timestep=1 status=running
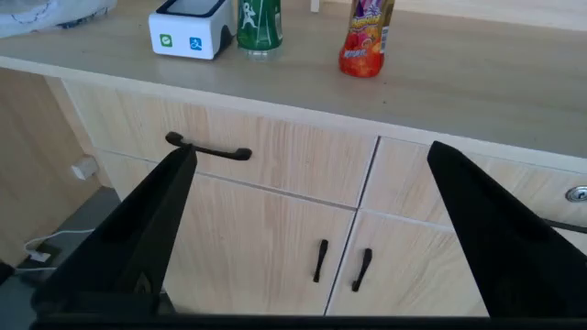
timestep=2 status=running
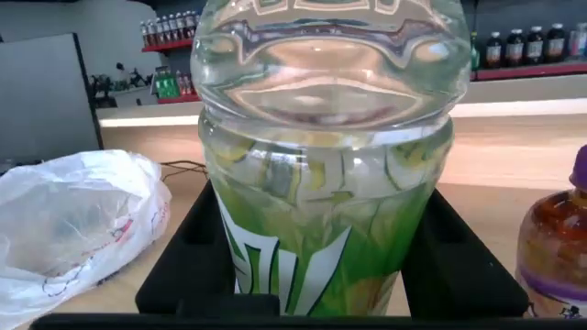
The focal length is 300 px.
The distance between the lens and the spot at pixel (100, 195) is 58 cm.
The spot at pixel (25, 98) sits 73 cm from the camera.
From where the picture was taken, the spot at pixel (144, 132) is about 79 cm away.
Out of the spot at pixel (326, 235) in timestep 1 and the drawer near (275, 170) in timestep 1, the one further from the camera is the spot at pixel (326, 235) in timestep 1.
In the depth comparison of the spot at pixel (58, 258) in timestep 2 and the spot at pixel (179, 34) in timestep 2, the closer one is the spot at pixel (58, 258) in timestep 2.
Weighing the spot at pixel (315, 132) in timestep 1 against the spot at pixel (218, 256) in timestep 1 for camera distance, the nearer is the spot at pixel (315, 132) in timestep 1.
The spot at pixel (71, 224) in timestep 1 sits 132 cm from the camera.
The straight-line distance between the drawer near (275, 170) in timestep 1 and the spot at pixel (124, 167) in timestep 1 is 30 cm.
